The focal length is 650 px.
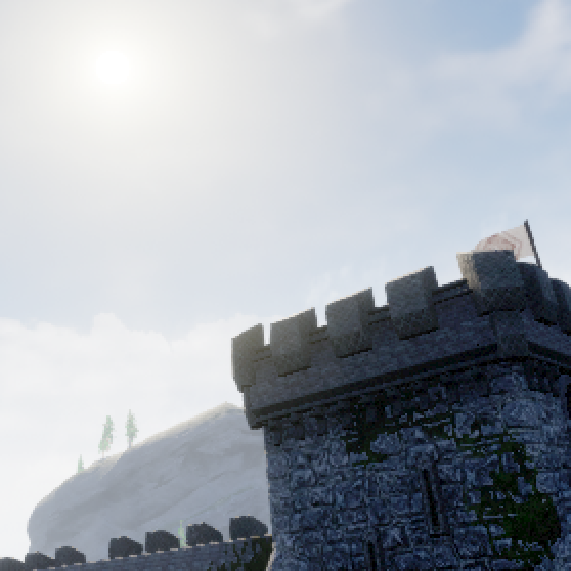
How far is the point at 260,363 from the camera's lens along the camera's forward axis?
2586 cm

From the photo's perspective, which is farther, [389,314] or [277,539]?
[277,539]

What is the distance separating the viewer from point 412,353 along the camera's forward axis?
21.9 meters

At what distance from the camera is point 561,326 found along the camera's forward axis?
78.0 feet

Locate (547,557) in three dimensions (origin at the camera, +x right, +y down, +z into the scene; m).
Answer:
(6.86, 6.82, 19.09)

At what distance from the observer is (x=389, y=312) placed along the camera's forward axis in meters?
22.1

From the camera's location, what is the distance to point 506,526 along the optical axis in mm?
19854

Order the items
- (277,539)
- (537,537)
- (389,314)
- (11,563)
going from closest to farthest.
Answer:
(537,537), (389,314), (277,539), (11,563)

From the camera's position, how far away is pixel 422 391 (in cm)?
2182

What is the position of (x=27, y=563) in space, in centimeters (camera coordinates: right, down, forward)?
(-1552, 1606, 4438)

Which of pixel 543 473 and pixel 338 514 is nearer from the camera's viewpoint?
pixel 543 473

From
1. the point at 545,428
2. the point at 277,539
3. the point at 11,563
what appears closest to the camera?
the point at 545,428

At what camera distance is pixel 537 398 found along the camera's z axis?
21.0 metres

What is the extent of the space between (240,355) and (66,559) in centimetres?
2314

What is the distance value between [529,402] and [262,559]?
43.0 ft

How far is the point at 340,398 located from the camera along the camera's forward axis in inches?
923

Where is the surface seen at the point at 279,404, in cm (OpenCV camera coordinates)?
(-21, 396, 2494)

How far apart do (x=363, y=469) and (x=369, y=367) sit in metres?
3.16

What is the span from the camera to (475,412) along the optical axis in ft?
68.4

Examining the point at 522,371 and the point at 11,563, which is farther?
the point at 11,563

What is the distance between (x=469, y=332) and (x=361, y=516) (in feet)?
22.4

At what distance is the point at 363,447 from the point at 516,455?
201 inches

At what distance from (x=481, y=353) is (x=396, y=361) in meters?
2.91
